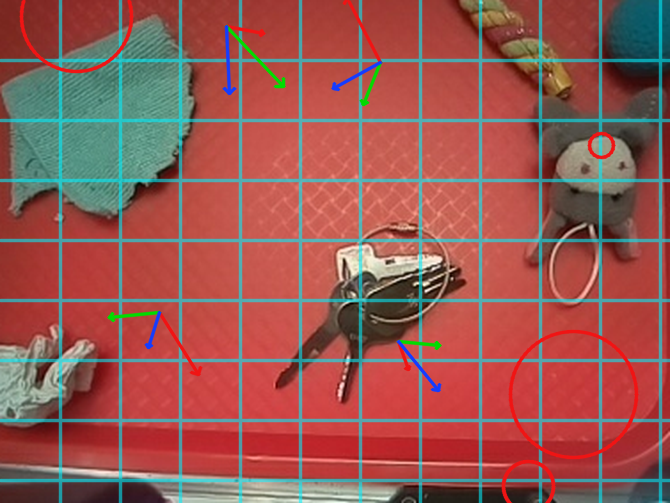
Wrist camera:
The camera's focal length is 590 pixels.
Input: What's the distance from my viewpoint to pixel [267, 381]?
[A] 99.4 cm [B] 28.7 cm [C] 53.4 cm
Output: B
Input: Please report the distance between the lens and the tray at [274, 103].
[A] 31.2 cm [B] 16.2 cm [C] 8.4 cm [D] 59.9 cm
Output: A
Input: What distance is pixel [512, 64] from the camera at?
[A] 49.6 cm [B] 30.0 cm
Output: B
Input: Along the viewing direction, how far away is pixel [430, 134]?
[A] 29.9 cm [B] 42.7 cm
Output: A
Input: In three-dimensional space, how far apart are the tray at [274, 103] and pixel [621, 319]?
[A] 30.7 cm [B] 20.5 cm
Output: B
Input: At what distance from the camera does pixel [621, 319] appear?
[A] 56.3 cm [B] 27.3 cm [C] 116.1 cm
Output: B
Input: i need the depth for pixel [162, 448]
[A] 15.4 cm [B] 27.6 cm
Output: B
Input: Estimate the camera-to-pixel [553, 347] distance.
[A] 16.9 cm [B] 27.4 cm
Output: B
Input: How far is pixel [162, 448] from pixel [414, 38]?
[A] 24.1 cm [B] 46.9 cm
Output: A
